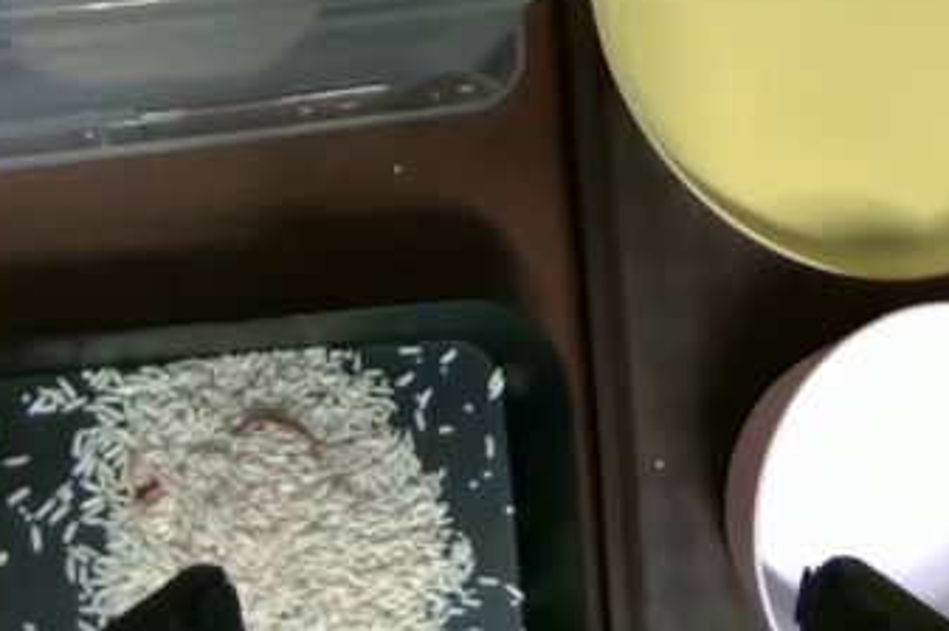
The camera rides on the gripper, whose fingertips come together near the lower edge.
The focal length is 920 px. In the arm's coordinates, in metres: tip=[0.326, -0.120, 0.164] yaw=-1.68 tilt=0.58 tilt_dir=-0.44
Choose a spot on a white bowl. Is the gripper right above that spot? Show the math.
White bowl: pixel (936, 457)
Where the gripper would land: (385, 457)
Error right in the picture ≈ 0.172 m
Error up in the picture ≈ -0.001 m
Picture right, in the arm's axes = (cos(yaw), sin(yaw)) = (cos(-1.68), sin(-1.68)) = (-0.109, -0.994)
Picture up, in the arm's axes = (-sin(yaw), cos(yaw)) = (0.994, -0.109)
Move = error right × picture right + error up × picture up = 0.172 × (-0.109, -0.994) + (-0.001) × (0.994, -0.109) = (-0.020, -0.171) m
New position = tip + move = (0.326, -0.120) + (-0.020, -0.171) = (0.306, -0.291) m
Distance to move = √((-0.020)² + (-0.171)²) = 0.172 m
Lined up (within 0.02 m)? 0.172 ≥ 0.02, so no
